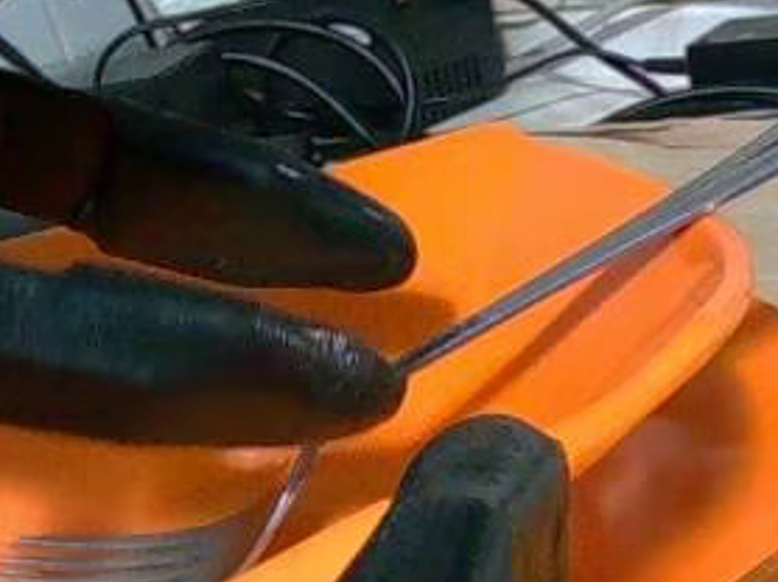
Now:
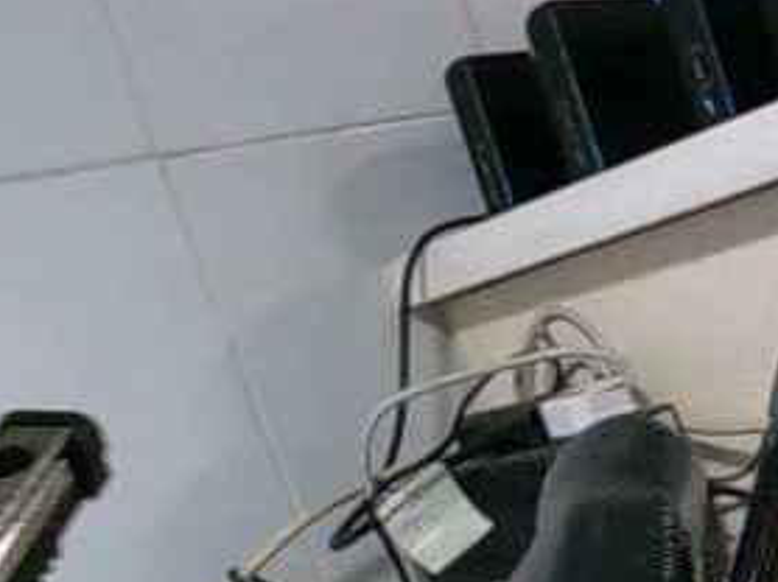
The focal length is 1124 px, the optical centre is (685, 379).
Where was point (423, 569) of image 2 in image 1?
[170, 22]
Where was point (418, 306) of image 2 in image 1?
out of view
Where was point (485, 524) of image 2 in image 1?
out of view
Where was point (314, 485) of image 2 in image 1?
out of view
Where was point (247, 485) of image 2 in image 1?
out of view
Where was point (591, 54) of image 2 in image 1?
out of view
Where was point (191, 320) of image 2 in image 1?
out of view
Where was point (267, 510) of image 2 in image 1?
out of view
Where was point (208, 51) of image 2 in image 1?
out of view
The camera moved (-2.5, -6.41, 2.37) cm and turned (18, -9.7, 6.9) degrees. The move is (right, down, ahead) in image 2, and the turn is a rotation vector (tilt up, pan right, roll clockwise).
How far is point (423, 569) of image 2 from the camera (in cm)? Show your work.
Same point in image 1: (170, 22)
Lens distortion: small
With the camera's turn undone = (170, 22) rotated by (-18, 9.7, -6.9) degrees = (387, 443)
Parallax in y = 443 - 569 = -126 px
Pixels from centre = 443 - 379 = 64 px
Depth = (focal length * move down - pixels from centre * move ahead) / parallax = (1124 * (-6.41) - 64 * 2.37) / (-126) = (-7204.84 - 151.68) / (-126) = -7356.52 / (-126) = 58.4 cm
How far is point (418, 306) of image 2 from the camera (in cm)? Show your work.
Same point in image 1: out of view, so can't triangulate
Depth by eye: about 77.9 cm
